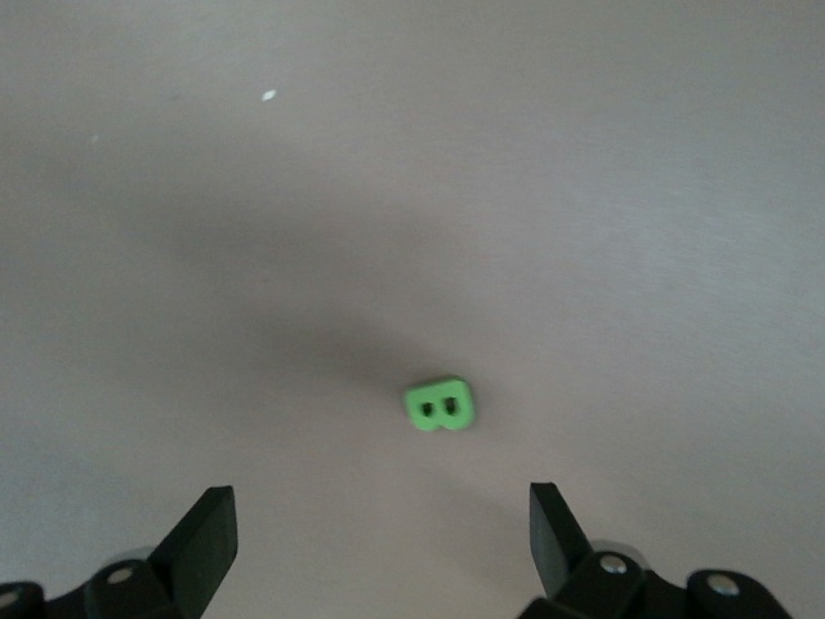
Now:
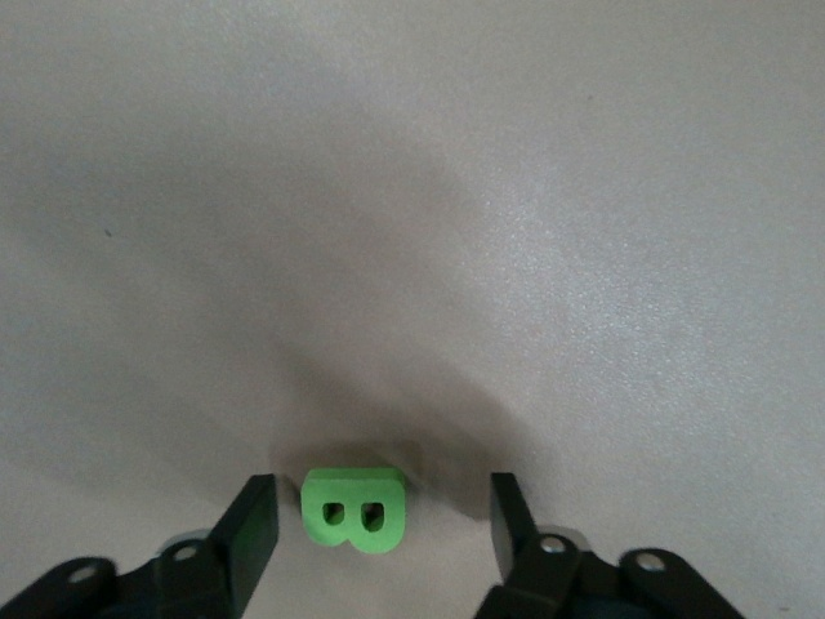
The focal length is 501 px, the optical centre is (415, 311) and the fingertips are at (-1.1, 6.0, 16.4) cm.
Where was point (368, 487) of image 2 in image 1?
[445, 389]
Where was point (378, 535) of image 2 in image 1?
[457, 416]
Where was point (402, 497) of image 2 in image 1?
[466, 390]
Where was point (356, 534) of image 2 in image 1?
[444, 418]
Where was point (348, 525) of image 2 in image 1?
[438, 414]
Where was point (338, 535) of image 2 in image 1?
[433, 422]
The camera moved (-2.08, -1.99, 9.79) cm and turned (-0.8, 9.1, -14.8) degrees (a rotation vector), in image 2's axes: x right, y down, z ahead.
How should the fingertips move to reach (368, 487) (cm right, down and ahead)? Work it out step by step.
Match in image 1: (445, 389)
Lens distortion: small
Corrected for the turn = (445, 389) rotated by (0.8, -9.1, 14.8) degrees = (346, 377)
Shift in y = 377 − 487 = -110 px
Pixels from centre = 377 − 311 = 66 px
Depth = (focal length × move down − pixels from centre × move ahead) / shift = (501 × (-1.99) − 66 × 9.79) / (-110) = (-996.99 − 646.14) / (-110) = -1643.13 / (-110) = 14.9 cm
Right of the camera = (x − centre x) × depth / focal length = (368 − 415) × 14.9 / 501 = -1.4 cm
Down from the camera = (y − centre y) × depth / focal length = (487 − 311) × 14.9 / 501 = 5.2 cm
From the fingertips = (right, down, depth) − fingertips = (-1.4, 5.2, 14.9) − (-1.1, 6.0, 16.4) = (-0.3, -0.8, -1.5) cm
Between the fingers? yes
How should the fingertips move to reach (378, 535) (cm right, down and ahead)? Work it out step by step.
Match in image 1: (457, 416)
Lens distortion: small
Corrected for the turn = (457, 416) rotated by (0.8, -9.1, 14.8) degrees = (351, 406)
Shift in y = 406 − 535 = -129 px
Pixels from centre = 406 − 311 = 95 px
Depth = (focal length × move down − pixels from centre × move ahead) / shift = (501 × (-1.99) − 95 × 9.79) / (-129) = (-996.99 − 930.05) / (-129) = -1927.04 / (-129) = 14.9 cm
Right of the camera = (x − centre x) × depth / focal length = (378 − 415) × 14.9 / 501 = -1.1 cm
Down from the camera = (y − centre y) × depth / focal length = (535 − 311) × 14.9 / 501 = 6.7 cm
From the fingertips = (right, down, depth) − fingertips = (-1.1, 6.7, 14.9) − (-1.1, 6.0, 16.4) = (0.0, 0.7, -1.5) cm
Between the fingers? yes
